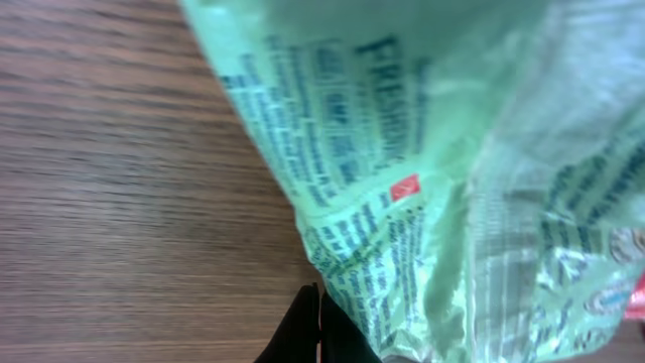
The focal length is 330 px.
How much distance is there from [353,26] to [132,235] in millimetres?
77

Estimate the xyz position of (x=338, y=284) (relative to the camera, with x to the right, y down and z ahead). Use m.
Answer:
(0.005, 0.030, 0.093)

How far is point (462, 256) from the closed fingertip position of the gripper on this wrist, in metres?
0.045

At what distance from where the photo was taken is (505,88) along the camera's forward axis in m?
0.075

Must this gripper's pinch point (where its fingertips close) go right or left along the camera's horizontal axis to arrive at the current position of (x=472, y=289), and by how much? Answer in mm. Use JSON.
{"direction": "right", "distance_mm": 49}

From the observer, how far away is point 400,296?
10.1 centimetres

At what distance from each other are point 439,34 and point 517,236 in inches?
2.55

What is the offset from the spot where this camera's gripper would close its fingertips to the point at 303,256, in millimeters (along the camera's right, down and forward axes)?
(-5, -12, 5)

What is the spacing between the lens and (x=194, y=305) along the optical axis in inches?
4.15

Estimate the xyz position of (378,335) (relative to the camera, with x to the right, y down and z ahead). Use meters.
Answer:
(0.019, 0.050, 0.104)

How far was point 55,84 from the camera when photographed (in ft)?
0.218

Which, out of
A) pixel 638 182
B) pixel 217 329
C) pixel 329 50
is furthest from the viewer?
pixel 217 329

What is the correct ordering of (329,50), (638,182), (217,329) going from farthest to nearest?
(217,329) > (638,182) > (329,50)

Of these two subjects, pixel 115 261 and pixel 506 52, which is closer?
pixel 506 52

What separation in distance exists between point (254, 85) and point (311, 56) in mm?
14

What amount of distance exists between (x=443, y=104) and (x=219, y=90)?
51mm

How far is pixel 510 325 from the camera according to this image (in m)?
0.114

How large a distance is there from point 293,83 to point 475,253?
0.073 meters

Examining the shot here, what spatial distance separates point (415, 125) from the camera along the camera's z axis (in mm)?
77

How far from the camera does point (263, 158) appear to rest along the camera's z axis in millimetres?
81

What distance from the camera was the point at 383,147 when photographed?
0.257 feet

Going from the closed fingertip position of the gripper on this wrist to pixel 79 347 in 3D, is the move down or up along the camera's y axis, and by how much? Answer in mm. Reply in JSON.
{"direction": "down", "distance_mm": 22}

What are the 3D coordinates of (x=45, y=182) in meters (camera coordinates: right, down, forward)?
(-0.065, 0.000, 0.077)

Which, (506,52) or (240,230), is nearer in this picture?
(506,52)

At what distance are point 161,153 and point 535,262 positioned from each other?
0.372ft

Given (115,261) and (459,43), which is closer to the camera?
(459,43)

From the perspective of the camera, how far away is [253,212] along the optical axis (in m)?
0.089
